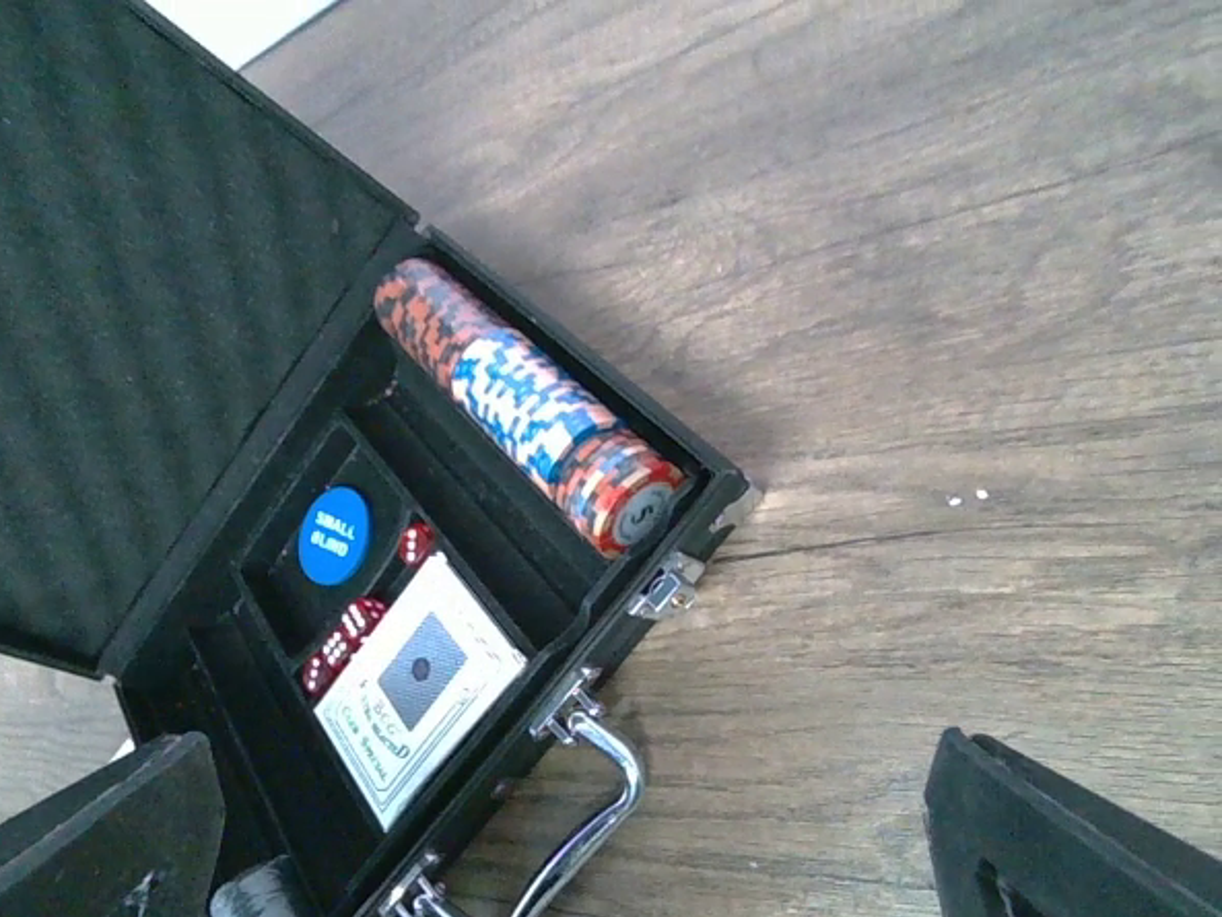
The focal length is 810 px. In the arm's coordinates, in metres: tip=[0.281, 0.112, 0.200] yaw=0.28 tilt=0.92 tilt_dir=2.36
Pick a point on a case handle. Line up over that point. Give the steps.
Case handle: pixel (427, 907)
Where the gripper would land: (900, 776)
Gap right in the image ~ -0.165 m
Gap up in the image ~ -0.046 m
Image right, in the arm's axes = (cos(yaw), sin(yaw)) = (cos(0.28), sin(0.28)) = (0.961, 0.276)
Image up, in the arm's axes = (-sin(yaw), cos(yaw)) = (-0.276, 0.961)
Move = gap right * image right + gap up * image up = -0.165 * (0.961, 0.276) + (-0.046) * (-0.276, 0.961) = (-0.146, -0.090) m
Target = tip + move = (0.281, 0.112) + (-0.146, -0.090) = (0.135, 0.022) m
Distance to move = sqrt((-0.146)**2 + (-0.090)**2) = 0.172 m
Lined up before the move (within 0.02 m)? 0.172 >= 0.02, so no
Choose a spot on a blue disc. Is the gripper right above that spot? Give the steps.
Blue disc: pixel (330, 540)
Where the gripper would land: (900, 776)
Gap right in the image ~ -0.245 m
Gap up in the image ~ 0.108 m
Image right, in the arm's axes = (cos(yaw), sin(yaw)) = (cos(0.28), sin(0.28)) = (0.961, 0.276)
Image up, in the arm's axes = (-sin(yaw), cos(yaw)) = (-0.276, 0.961)
Move = gap right * image right + gap up * image up = -0.245 * (0.961, 0.276) + 0.108 * (-0.276, 0.961) = (-0.265, 0.036) m
Target = tip + move = (0.281, 0.112) + (-0.265, 0.036) = (0.016, 0.148) m
Distance to move = sqrt((-0.265)**2 + 0.036**2) = 0.267 m
Lined up (within 0.02 m)? 0.267 >= 0.02, so no
